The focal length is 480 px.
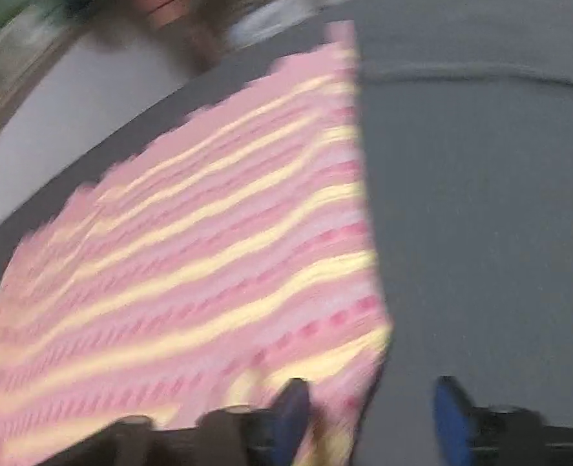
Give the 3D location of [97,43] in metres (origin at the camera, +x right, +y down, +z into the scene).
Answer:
(-0.622, -0.604, 1.383)

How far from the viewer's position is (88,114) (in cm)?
130.4

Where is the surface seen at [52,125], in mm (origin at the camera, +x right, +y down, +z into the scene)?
(-639, -297, 1179)

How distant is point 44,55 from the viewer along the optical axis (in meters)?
1.18

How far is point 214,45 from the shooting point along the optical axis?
5.130 feet

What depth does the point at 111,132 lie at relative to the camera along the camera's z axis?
1.38 meters

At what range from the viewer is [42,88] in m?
1.17

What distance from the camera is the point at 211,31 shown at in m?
1.56

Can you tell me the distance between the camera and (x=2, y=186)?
100.2 cm

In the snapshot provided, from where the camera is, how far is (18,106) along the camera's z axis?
108.9 cm

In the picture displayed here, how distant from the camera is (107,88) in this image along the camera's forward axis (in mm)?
1396
